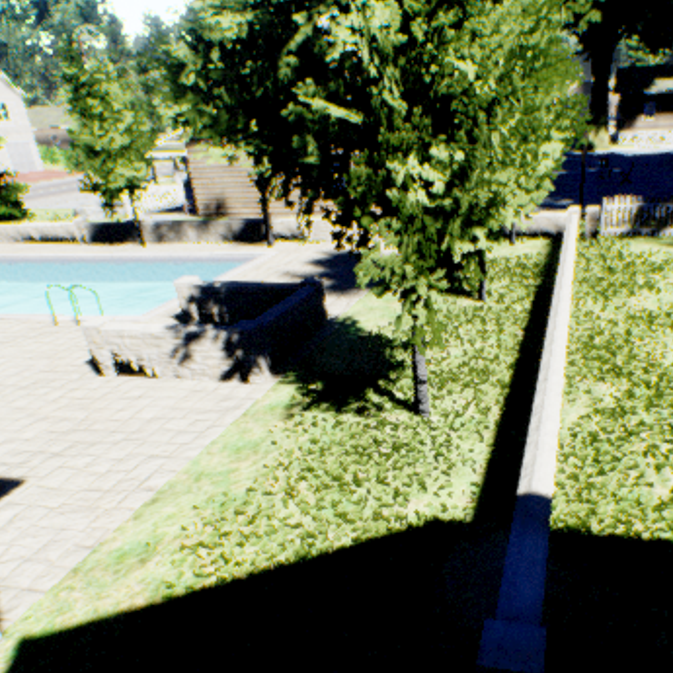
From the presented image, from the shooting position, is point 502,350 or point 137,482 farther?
point 502,350

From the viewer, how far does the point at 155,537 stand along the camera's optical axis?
7487 millimetres

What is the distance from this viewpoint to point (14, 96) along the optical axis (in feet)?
235

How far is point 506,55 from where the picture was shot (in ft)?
25.1

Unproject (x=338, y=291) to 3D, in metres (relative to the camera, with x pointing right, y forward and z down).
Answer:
(0.15, 17.71, -1.09)

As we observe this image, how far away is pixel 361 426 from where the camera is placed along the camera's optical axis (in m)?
9.69

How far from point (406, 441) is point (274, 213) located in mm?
24595

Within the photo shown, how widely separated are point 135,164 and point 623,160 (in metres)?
36.4

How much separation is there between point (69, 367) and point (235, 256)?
1095 cm

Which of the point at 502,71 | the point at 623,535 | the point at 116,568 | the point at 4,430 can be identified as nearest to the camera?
the point at 623,535

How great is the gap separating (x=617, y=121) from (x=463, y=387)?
68136 millimetres

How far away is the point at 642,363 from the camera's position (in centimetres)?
1083

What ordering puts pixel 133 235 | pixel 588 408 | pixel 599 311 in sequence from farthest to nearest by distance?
pixel 133 235, pixel 599 311, pixel 588 408

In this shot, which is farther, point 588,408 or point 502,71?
point 588,408

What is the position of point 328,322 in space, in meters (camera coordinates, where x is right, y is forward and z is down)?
(-0.11, 15.04, -0.21)

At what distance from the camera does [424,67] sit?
291 inches

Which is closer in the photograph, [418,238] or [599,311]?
[418,238]

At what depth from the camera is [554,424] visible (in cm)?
736

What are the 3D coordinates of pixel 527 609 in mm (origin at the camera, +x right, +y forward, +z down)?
(1485, 4445, 2132)

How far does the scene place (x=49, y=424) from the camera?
1107 centimetres

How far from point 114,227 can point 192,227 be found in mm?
3597

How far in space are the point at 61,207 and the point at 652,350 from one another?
40017mm

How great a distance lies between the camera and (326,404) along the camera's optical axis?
1062 centimetres
